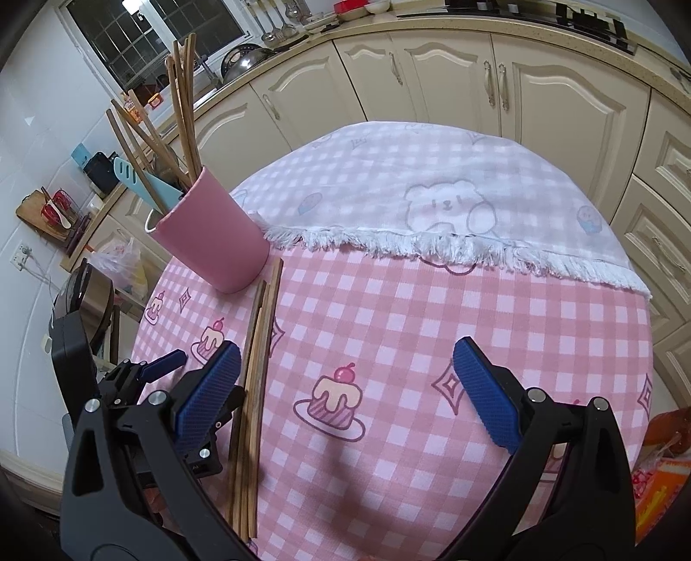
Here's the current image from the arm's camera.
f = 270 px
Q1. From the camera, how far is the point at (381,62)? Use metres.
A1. About 0.808 m from the camera.

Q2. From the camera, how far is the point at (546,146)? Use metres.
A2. About 0.506 m from the camera.

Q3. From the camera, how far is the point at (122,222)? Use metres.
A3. About 0.892 m from the camera.

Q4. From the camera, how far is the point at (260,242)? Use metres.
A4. About 0.256 m from the camera.

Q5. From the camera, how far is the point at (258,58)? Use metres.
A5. About 0.905 m from the camera.

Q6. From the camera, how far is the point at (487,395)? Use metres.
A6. About 0.078 m from the camera.

